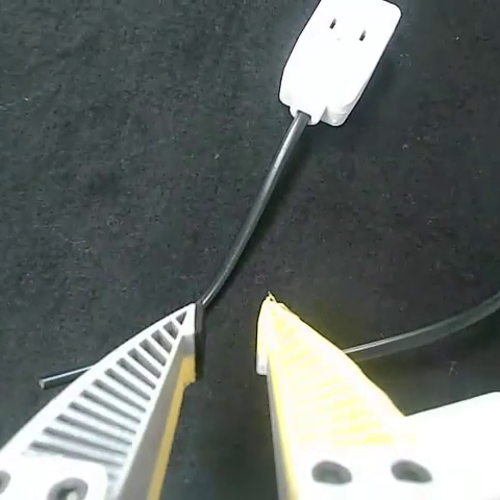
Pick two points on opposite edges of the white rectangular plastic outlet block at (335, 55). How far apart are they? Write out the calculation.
Actual size ≈ 3.0 cm
Endpoints: (299, 37), (371, 74)
Apparent size = √((371 − 299)² + (74 − 37)²) = 81 px
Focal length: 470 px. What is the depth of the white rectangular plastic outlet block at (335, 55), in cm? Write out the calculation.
Distance from the camera = focal length × actual size ÷ apparent size = 470 × 3.0 ÷ 81 = 17.4 cm
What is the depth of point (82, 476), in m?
0.070
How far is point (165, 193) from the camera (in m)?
0.172
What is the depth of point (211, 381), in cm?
15.3
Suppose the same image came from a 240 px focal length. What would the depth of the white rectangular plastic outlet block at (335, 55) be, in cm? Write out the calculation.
Distance from the camera = focal length × actual size ÷ apparent size = 240 × 3.0 ÷ 81 = 8.9 cm
